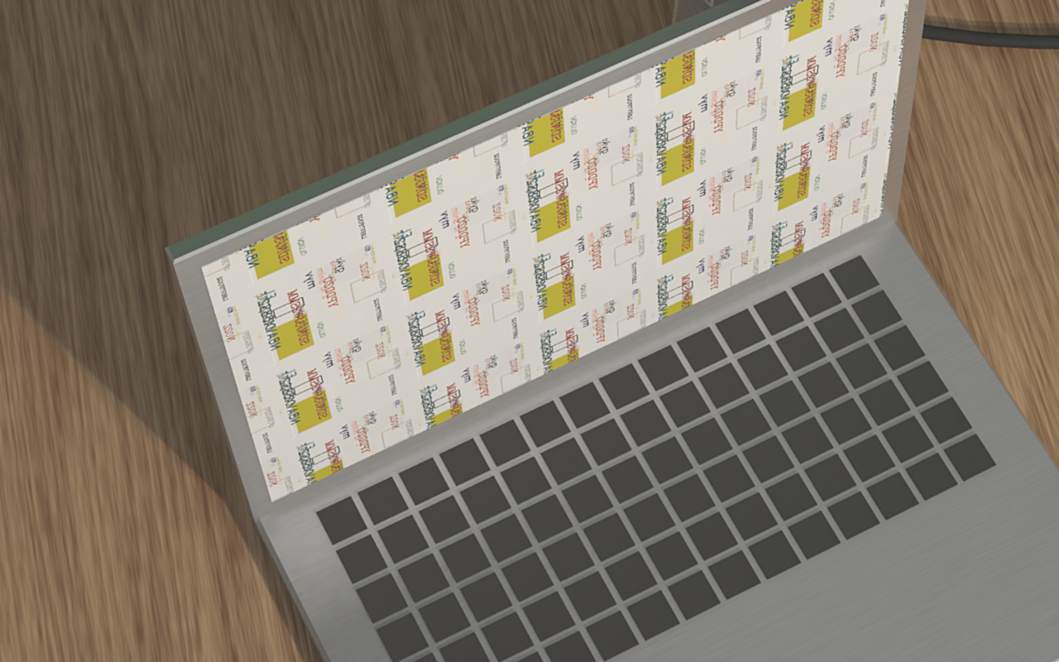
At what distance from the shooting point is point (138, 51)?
1.09m

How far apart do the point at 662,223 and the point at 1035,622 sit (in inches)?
8.79

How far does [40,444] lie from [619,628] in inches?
10.17

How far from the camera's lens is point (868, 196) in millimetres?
1016

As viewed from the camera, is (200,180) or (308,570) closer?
(308,570)

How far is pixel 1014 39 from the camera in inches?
42.95

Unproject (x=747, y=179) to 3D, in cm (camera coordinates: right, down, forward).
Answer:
(8.8, -6.1, 95.8)

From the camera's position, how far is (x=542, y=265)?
0.93 m

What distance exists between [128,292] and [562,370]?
0.639 feet

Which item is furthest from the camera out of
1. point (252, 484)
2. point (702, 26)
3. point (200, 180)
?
point (200, 180)

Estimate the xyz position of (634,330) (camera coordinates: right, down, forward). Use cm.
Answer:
(4.5, 0.0, 100.8)

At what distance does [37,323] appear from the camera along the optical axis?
102.9cm

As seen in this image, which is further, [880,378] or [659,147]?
[880,378]

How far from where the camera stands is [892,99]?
3.163 feet

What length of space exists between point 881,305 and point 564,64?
0.616 ft

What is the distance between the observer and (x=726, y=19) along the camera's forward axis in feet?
2.84

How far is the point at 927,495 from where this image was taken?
98.7 centimetres
